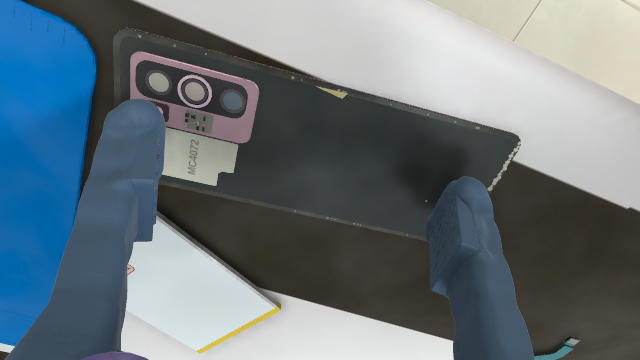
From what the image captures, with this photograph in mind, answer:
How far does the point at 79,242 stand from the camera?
0.072 m

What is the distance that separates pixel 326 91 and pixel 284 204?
0.054 m

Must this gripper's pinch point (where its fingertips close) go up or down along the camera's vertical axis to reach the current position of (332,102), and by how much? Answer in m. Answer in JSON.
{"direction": "up", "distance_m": 0.026}

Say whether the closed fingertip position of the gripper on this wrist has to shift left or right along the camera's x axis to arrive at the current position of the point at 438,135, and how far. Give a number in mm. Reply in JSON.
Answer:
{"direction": "right", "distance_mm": 50}

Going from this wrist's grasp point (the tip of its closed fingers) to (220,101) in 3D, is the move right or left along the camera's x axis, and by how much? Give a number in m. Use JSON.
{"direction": "left", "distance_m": 0.032}

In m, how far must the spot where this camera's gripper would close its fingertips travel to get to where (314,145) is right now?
0.014

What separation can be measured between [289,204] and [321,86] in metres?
0.055

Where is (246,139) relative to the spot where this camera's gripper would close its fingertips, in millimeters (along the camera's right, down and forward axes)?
(-24, -13, 6)

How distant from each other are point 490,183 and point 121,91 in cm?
15.0

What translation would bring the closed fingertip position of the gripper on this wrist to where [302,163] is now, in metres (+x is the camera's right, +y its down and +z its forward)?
(-0.003, -0.004, 0.013)

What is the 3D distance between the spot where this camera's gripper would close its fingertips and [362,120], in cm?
2.9

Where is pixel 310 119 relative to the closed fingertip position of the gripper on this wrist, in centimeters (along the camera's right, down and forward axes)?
(0.1, -2.0, 0.3)

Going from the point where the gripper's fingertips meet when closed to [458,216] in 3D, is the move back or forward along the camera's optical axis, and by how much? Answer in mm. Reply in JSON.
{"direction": "back", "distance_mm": 18}

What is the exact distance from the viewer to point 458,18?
0.126 m

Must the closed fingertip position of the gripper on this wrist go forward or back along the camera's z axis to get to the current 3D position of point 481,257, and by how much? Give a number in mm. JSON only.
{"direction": "back", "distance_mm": 31}

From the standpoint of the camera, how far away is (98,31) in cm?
12.2

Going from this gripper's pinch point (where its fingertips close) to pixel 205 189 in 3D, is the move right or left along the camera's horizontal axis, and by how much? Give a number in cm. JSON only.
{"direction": "left", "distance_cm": 4.5}

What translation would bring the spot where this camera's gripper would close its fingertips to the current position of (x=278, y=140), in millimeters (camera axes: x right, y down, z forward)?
(-12, -13, 7)

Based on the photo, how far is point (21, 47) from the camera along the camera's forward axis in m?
0.122

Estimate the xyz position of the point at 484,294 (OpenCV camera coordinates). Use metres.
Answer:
(0.043, 0.030, 0.094)
